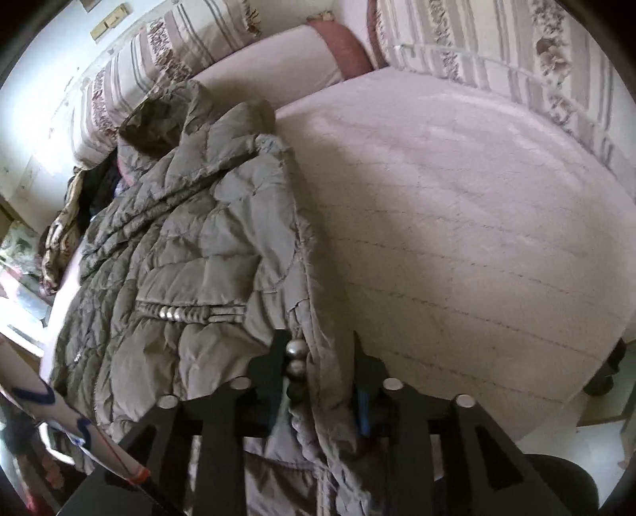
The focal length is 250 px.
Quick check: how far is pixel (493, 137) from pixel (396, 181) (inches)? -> ~5.9 in
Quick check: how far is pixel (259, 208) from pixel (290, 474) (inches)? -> ~6.9 in
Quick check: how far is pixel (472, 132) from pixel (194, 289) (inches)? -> ~13.1 in
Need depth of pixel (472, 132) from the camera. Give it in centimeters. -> ~20.9 cm
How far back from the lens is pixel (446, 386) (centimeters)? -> ~10.8 cm
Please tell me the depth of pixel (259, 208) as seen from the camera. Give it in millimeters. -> ~184 mm
